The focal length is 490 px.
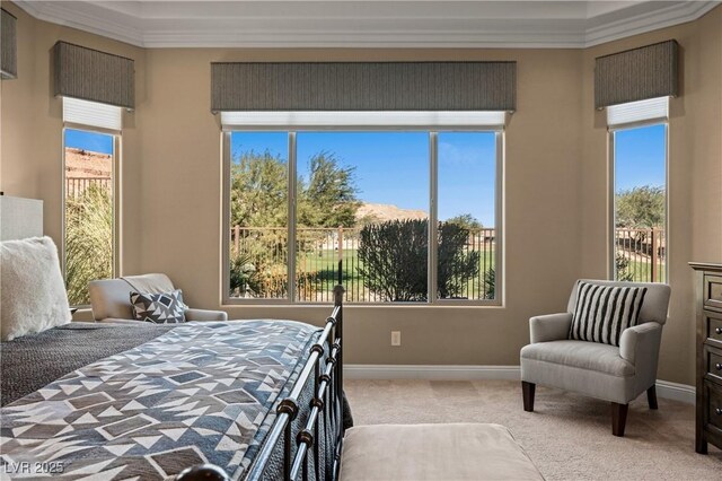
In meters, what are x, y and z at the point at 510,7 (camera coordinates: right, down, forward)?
(1.18, -1.84, 3.86)

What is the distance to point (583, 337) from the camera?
3.50 metres

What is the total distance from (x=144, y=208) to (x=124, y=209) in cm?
15

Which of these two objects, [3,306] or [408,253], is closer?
[3,306]

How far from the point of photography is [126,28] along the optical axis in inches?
157

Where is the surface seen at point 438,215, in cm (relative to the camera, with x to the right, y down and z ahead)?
(68, -22, 433)

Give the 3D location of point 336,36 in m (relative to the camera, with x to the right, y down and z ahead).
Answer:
(-0.20, -1.70, 4.09)

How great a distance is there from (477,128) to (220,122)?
7.31 ft

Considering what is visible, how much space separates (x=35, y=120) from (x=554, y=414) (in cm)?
432

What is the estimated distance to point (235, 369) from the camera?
149 centimetres

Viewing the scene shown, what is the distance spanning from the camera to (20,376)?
1.44 metres

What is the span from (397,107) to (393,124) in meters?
0.19

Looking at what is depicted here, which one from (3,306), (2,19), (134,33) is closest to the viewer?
(3,306)

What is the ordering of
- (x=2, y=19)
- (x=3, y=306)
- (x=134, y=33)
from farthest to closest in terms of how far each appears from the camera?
(x=134, y=33), (x=2, y=19), (x=3, y=306)

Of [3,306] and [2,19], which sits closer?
[3,306]

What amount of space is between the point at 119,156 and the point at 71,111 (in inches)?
18.6

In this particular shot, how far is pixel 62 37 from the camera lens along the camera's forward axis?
3.77 meters

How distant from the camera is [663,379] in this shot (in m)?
3.76

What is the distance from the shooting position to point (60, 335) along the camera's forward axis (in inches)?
81.7

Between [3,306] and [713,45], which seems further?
[713,45]

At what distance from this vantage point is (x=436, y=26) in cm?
403

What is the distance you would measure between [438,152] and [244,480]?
3.81m

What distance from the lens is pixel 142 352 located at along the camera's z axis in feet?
5.71
